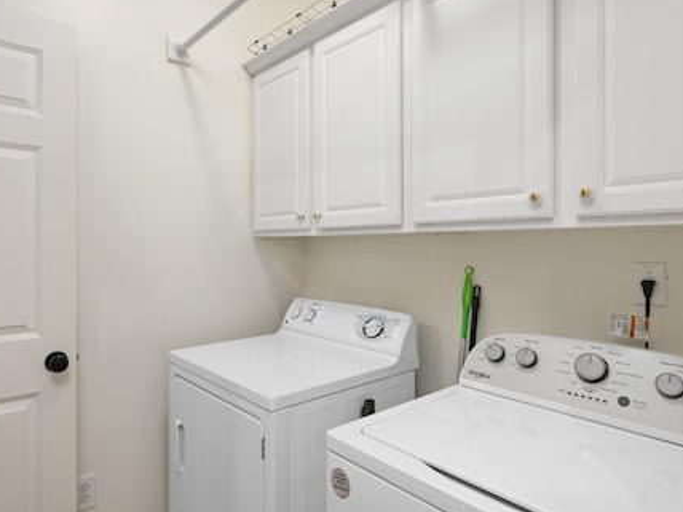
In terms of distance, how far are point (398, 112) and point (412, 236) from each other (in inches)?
22.4

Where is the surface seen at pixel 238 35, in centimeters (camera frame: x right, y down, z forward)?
(-49, -105, 208)

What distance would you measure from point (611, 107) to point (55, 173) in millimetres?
1663

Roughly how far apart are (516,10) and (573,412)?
41.4 inches

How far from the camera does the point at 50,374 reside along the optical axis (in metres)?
1.51

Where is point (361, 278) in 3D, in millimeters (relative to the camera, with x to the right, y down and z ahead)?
(85, 101, 2104)

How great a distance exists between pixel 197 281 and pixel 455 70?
53.4 inches

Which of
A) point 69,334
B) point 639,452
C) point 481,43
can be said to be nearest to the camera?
point 639,452

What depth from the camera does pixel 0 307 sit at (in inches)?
55.4

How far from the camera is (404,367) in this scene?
1649 mm

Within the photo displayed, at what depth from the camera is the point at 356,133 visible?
1604 millimetres

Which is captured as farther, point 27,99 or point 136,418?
point 136,418

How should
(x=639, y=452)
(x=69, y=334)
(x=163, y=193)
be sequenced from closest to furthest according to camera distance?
(x=639, y=452) < (x=69, y=334) < (x=163, y=193)

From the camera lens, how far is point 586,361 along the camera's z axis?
1.25 m

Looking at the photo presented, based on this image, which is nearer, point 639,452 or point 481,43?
point 639,452

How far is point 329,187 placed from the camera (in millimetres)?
1724

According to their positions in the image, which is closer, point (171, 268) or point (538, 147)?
point (538, 147)

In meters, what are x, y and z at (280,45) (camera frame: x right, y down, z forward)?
(-0.26, -0.88, 1.85)

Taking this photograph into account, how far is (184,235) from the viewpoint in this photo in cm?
194

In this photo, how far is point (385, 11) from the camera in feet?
4.89

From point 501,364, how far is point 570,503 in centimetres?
57

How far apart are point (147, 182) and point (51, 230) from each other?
0.44 meters

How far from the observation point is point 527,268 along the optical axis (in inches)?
61.1
